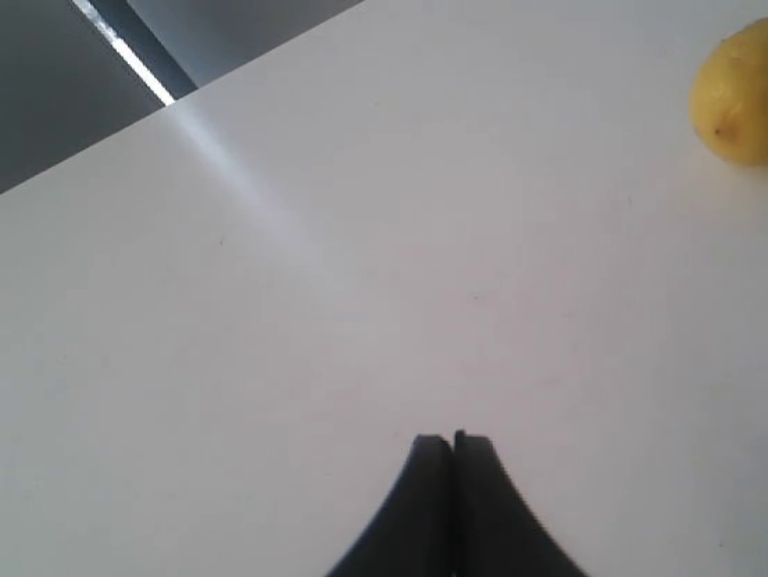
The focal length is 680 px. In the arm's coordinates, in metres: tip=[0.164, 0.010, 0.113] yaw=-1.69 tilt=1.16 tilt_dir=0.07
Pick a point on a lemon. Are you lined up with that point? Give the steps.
Lemon: pixel (767, 91)
Going straight down, the gripper lands: below the picture
Error right in the picture ≈ 0.102 m
Error up in the picture ≈ 0.184 m
Picture right, in the arm's axes = (cos(yaw), sin(yaw)) = (cos(-1.69), sin(-1.69)) = (-0.119, -0.993)
Picture up, in the arm's axes = (-sin(yaw), cos(yaw)) = (0.993, -0.119)
Move = error right × picture right + error up × picture up = 0.102 × (-0.119, -0.993) + 0.184 × (0.993, -0.119) = (0.171, -0.123) m
Goal = tip + move = (0.164, 0.010) + (0.171, -0.123) = (0.335, -0.113) m
Distance to move = √(0.171² + (-0.123)²) = 0.211 m
Lined up (within 0.02 m)? 0.211 ≥ 0.02, so no
